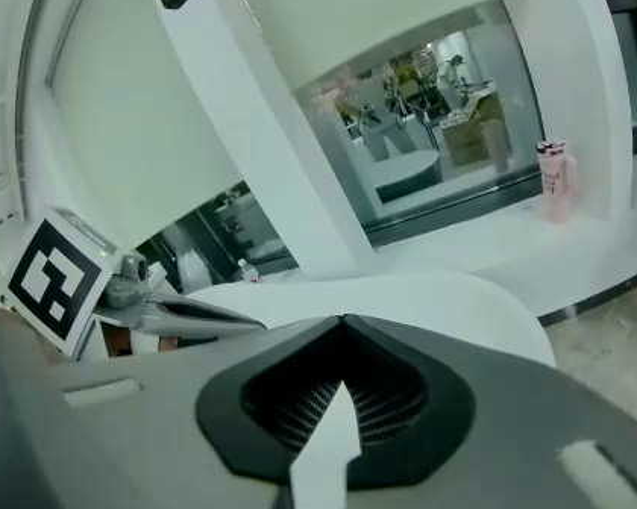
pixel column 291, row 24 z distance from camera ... 48.3 centimetres
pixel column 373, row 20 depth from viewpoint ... 41.9 centimetres
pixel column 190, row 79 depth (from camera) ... 54.5 centimetres
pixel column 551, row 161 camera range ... 42.2 centimetres
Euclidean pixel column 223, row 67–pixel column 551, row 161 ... 100.4 centimetres
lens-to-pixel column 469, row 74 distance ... 56.4 centimetres
